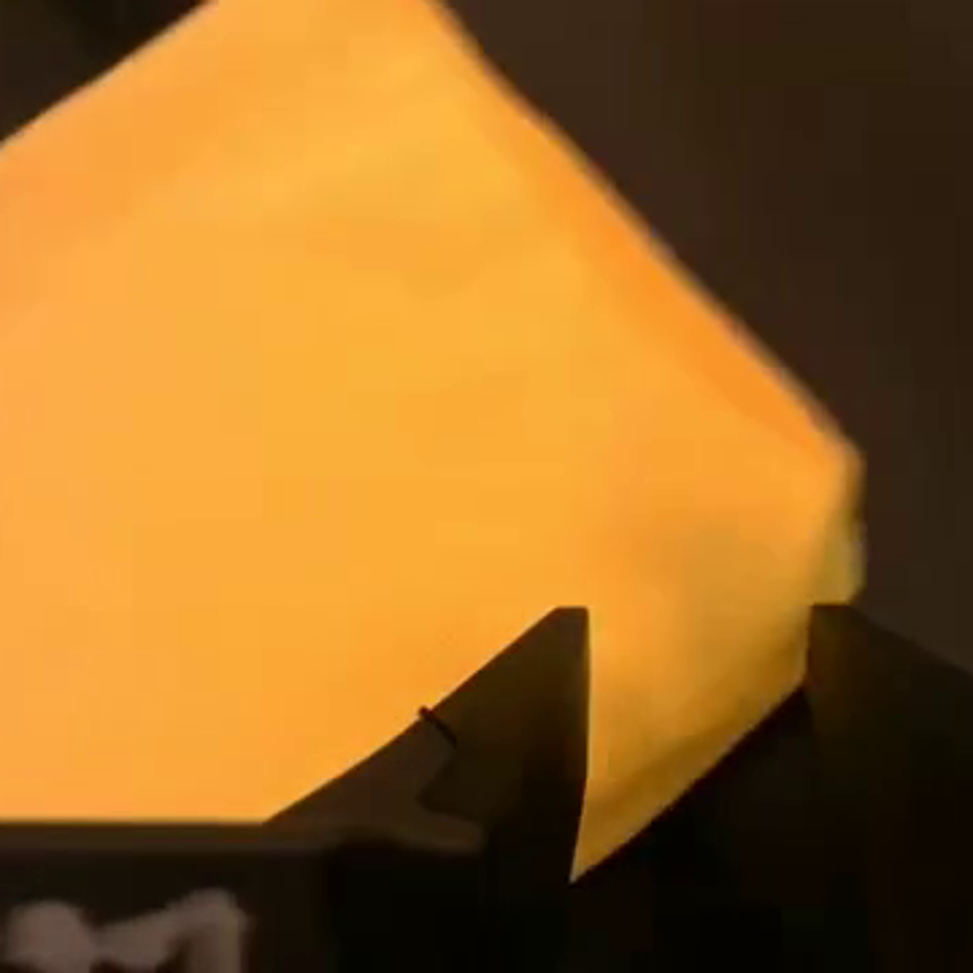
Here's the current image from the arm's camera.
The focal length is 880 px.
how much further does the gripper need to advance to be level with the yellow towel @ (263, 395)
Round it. About 6 cm, forward only.
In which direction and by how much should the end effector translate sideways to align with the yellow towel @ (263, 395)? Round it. Estimate: 8 cm to the left.
